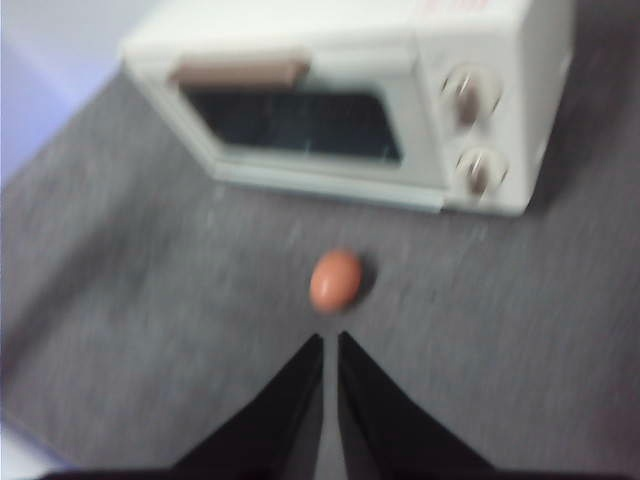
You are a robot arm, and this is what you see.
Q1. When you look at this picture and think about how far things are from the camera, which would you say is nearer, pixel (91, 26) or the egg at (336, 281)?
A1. the egg at (336, 281)

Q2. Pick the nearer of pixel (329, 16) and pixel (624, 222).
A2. pixel (329, 16)

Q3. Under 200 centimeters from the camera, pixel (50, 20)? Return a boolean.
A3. true

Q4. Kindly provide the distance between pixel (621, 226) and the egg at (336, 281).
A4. 23.6 centimeters

